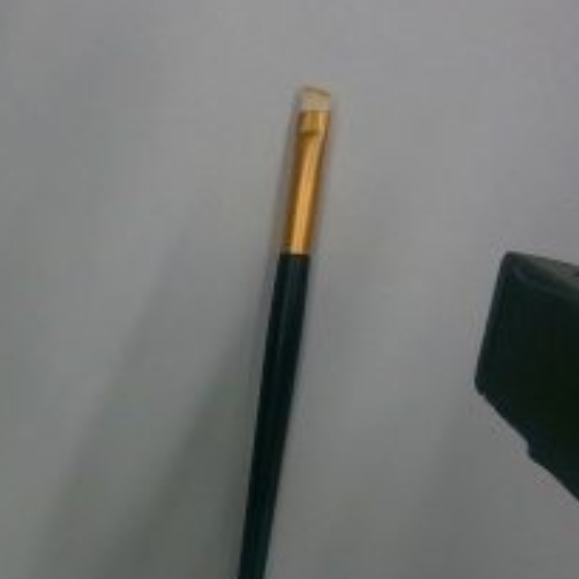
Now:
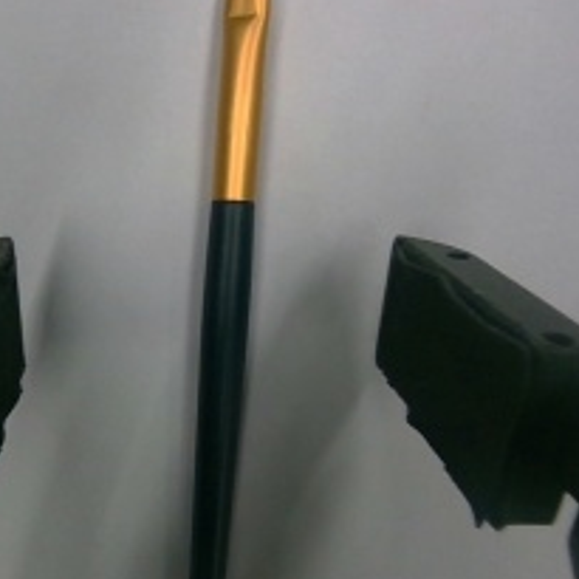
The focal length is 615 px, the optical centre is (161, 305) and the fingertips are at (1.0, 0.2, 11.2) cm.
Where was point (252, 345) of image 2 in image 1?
[302, 366]
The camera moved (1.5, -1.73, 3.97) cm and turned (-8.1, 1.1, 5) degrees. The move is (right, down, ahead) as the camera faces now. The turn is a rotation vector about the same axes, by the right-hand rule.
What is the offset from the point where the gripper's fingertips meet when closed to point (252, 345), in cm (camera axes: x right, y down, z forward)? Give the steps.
In image 1: (302, 366)
Lens distortion: small
Without the rotation = (302, 366) rotated by (8.1, -1.1, -5) degrees = (290, 267)
Shift in y = 267 - 345 = -78 px
Pixels from centre = 267 - 305 = -38 px
Depth = (focal length · move down - pixels from centre · move ahead) / shift = (615 · (-1.73) - (-38) · 3.97) / (-78) = (-1063.95 - (-150.86)) / (-78) = -913.09 / (-78) = 11.7 cm
Right of the camera = (x - centre x) · depth / focal length = (252 - 161) · 11.7 / 615 = 1.7 cm
Down from the camera = (y - centre y) · depth / focal length = (345 - 305) · 11.7 / 615 = 0.8 cm
From the fingertips = (right, down, depth) - fingertips = (1.7, 0.8, 11.7) - (1.0, 0.2, 11.2) = (0.7, 0.6, 0.5) cm
Between the fingers? yes
